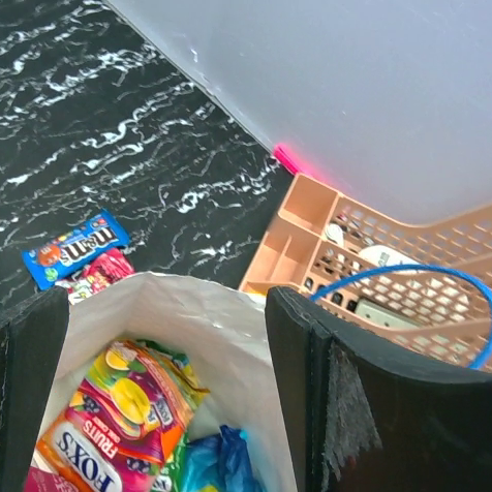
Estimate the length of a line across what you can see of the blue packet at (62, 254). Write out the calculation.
Actual size ≈ 13.1 cm
Edges: (31, 272), (119, 224)
Size in pixels = √((119 - 31)² + (272 - 224)²) = 100 px
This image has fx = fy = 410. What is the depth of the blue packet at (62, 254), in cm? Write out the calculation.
Depth = focal length · actual size / size in pixels = 410 · 13.1 / 100 = 53.7 cm
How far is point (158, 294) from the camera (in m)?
0.295
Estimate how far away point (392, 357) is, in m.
0.080
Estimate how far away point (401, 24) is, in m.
0.464
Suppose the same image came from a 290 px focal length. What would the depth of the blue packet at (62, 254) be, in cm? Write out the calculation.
Depth = focal length · actual size / size in pixels = 290 · 13.1 / 100 = 38.0 cm
